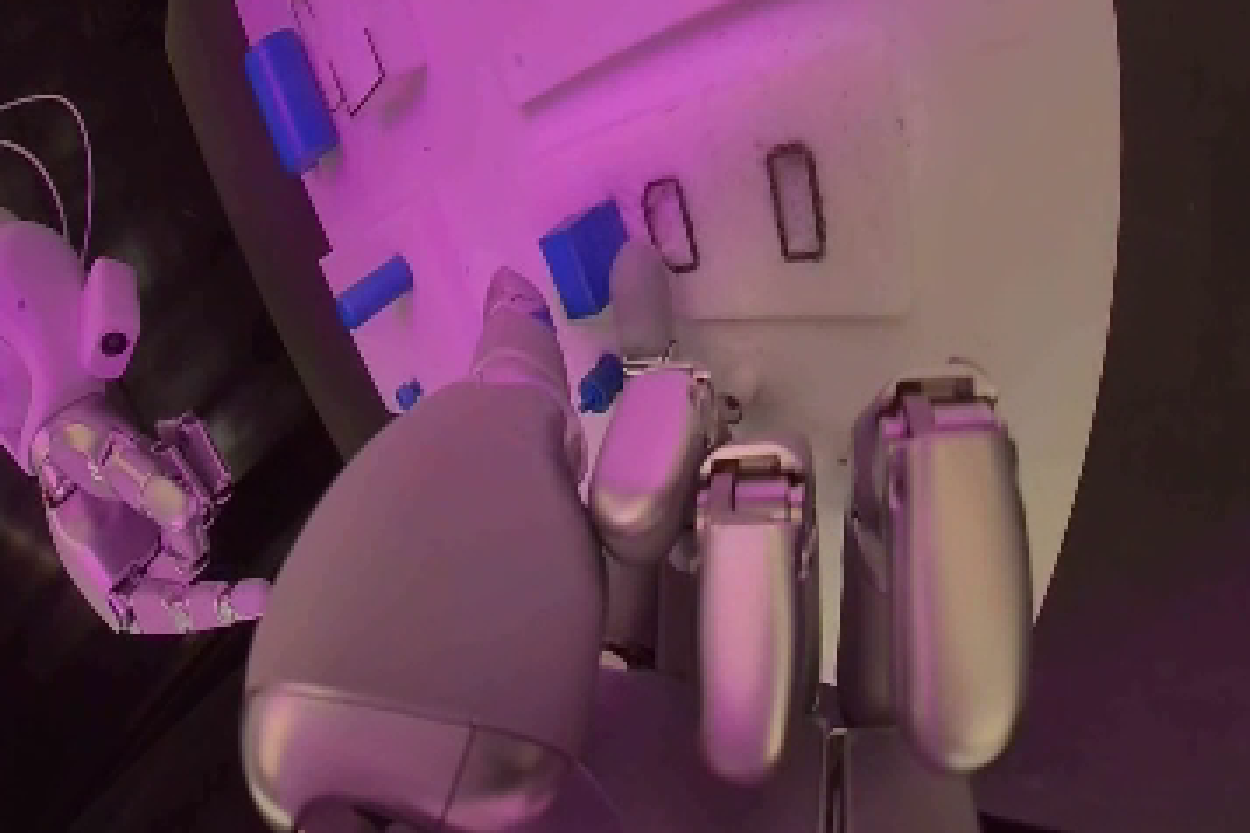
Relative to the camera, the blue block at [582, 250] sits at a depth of 12.8 cm.
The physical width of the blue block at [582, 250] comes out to 1.8 cm.
